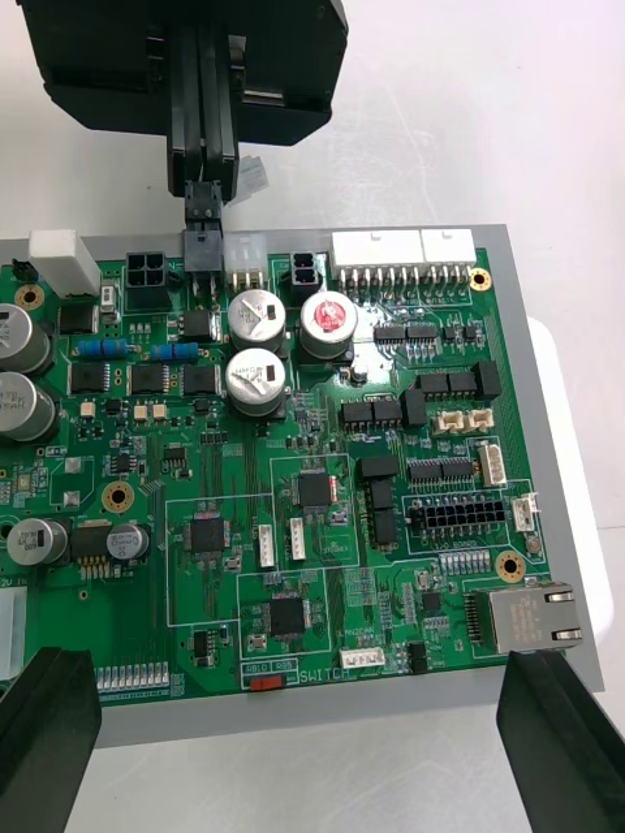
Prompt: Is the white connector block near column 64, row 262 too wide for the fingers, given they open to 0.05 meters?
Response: No

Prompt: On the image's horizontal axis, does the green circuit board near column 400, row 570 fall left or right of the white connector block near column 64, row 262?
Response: Right

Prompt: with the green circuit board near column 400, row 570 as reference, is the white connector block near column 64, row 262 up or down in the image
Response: Up

